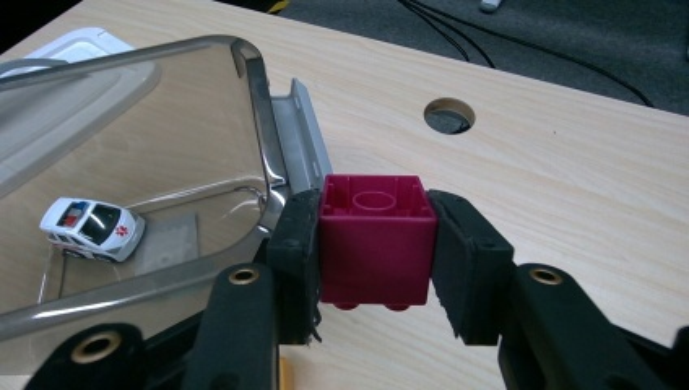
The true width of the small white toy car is 43 mm.
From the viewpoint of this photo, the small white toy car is 263 mm away.
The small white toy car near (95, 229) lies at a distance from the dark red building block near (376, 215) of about 259 mm.
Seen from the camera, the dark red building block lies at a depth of 95 mm.
